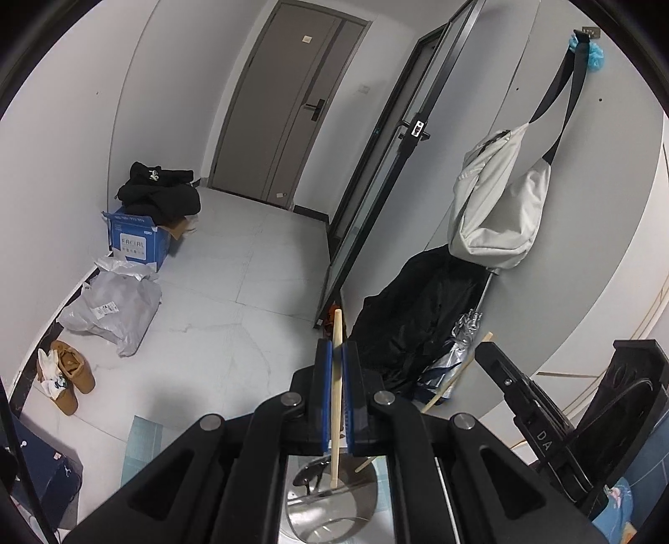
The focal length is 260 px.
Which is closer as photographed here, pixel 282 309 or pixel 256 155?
pixel 282 309

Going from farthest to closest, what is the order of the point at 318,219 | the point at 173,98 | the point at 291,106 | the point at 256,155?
the point at 318,219, the point at 256,155, the point at 291,106, the point at 173,98

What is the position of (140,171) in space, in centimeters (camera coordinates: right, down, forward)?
(-94.6, -55.6, 90.6)

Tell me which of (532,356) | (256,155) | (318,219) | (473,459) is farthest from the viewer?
(318,219)

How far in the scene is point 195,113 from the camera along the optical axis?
1.35 meters

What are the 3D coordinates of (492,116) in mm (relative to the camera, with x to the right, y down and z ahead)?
(471, -500, 533)

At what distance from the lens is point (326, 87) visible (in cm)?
172.8

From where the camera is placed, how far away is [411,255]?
84.9 centimetres

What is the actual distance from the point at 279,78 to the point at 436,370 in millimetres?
2364

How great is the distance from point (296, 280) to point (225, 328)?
591 mm

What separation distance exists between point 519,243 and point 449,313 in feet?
0.65

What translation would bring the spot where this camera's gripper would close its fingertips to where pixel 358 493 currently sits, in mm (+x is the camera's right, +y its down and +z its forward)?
(29, 213, 102)

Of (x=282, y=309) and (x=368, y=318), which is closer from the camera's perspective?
(x=368, y=318)

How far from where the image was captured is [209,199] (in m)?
1.93

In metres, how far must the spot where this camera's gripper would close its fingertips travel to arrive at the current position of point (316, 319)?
1.09

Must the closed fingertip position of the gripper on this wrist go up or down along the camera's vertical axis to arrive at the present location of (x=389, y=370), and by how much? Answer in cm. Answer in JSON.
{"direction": "down", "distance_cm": 15.7}

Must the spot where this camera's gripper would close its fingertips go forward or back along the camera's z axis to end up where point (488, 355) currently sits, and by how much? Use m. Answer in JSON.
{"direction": "forward", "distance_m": 0.035}

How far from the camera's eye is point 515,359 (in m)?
0.38

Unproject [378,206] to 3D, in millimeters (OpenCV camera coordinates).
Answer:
(161, -286, 891)

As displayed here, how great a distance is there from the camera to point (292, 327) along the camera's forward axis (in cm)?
119.9

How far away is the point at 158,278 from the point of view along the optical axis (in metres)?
1.06

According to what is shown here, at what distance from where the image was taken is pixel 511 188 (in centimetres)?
40.6

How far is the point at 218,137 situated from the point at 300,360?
6.672ft

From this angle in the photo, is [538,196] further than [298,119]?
No

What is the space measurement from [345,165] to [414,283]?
1938 millimetres

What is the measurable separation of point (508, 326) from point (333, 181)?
2149 millimetres

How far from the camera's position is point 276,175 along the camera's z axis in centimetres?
218.9
